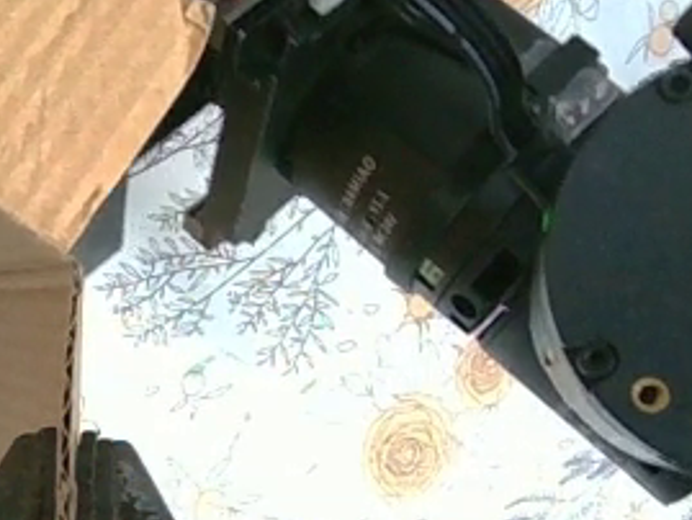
**The point at column 106, row 9 or the point at column 140, row 209, farther from camera?
Options: the point at column 140, row 209 | the point at column 106, row 9**
the point at column 140, row 209

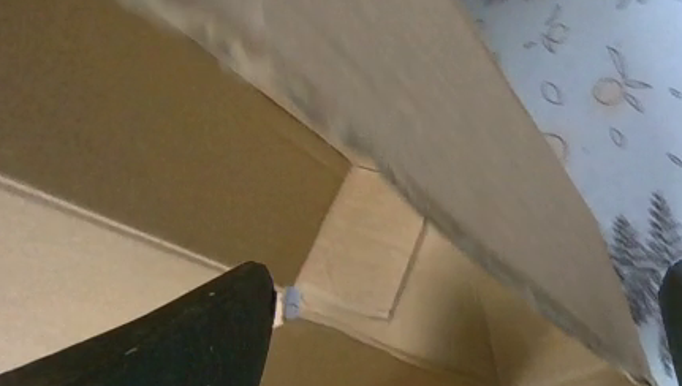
**The point at column 578, row 154 or the point at column 288, row 196, farther from camera?
Options: the point at column 578, row 154 | the point at column 288, row 196**
the point at column 288, row 196

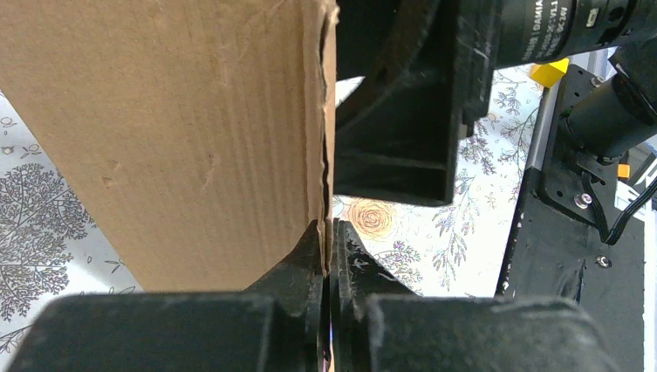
**The point at column 87, row 168 or the point at column 249, row 102, farther from camera?
Options: the point at column 87, row 168 | the point at column 249, row 102**
the point at column 87, row 168

